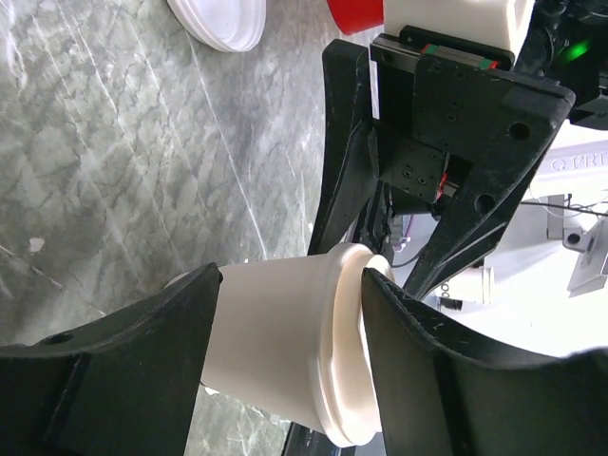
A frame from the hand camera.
Operator: Hey, is the hand aimed at the white lid at column 229, row 26 to within about 3 cm? (yes/no)
Robot: No
